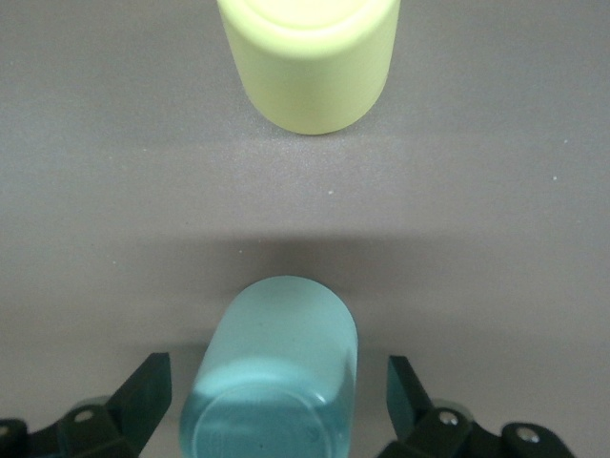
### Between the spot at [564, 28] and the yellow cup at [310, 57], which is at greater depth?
The spot at [564, 28].

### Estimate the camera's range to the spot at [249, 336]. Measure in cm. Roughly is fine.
13cm.

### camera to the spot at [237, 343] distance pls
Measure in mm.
130mm.

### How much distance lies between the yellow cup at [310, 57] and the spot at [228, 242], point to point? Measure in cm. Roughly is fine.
11cm.

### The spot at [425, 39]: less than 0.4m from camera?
Yes.

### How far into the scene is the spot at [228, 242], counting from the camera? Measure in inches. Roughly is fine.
8in.

